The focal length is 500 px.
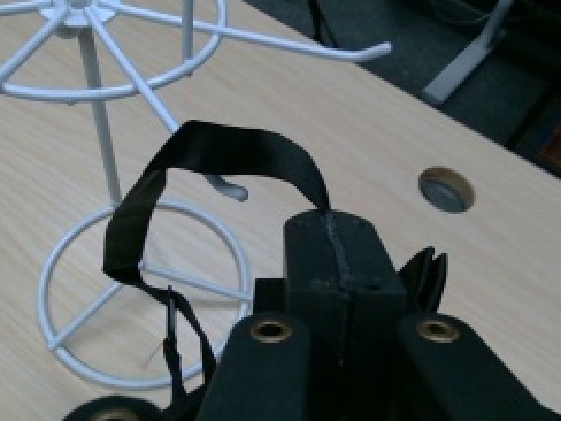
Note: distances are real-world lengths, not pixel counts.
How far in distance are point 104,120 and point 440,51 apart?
1.656 meters

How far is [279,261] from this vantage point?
358 mm

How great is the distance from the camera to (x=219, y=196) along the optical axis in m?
0.384

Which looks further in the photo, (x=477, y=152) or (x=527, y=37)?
(x=527, y=37)

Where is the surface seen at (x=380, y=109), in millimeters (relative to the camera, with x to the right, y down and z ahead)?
(93, -94, 468)

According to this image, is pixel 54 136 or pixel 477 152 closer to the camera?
pixel 54 136

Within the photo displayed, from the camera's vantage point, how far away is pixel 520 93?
1.568 metres

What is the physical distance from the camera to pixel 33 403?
281 mm

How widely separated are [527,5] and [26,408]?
6.492 ft

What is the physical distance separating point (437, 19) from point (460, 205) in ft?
5.163

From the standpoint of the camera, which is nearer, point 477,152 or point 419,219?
point 419,219

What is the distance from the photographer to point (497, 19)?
1.553m

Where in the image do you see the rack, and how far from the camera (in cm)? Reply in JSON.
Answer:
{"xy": [77, 24], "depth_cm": 16.6}

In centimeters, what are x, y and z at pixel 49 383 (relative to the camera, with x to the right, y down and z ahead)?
(-13.5, 10.1, 28.8)

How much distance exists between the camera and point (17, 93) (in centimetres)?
14.1

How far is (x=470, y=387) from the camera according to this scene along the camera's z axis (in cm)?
6.0

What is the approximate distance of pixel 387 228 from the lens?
15.29 inches

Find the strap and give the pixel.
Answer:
(224, 146)

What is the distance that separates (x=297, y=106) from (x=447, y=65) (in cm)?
127.7
